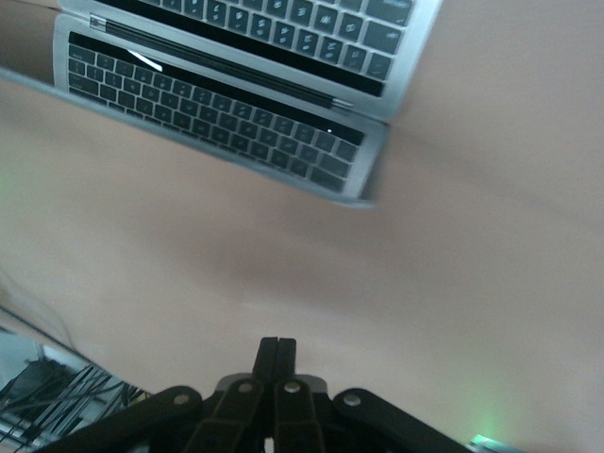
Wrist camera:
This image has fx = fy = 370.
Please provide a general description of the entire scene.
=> An open silver laptop with dark keys appears at the top of the view on a pale surface, with a keyboard reflected in its screen. A black gripper extends in from the bottom edge, and a green glow is visible at the lower right. Beyond the edge of the surface at the lower left, there is a cluttered area with dark, cable-like strands.
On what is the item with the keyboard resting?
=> It is resting on a pale, beige-toned flat surface.
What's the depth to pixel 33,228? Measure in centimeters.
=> That's 48.8 centimeters.
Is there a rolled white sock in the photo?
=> No, there is not.
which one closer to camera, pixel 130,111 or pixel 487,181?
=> Closer: pixel 487,181
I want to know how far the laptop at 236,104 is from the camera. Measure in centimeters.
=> Depth: 31.4 centimeters.
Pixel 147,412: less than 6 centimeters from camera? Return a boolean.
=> false
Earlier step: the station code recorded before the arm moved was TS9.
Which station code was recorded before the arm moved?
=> TS9
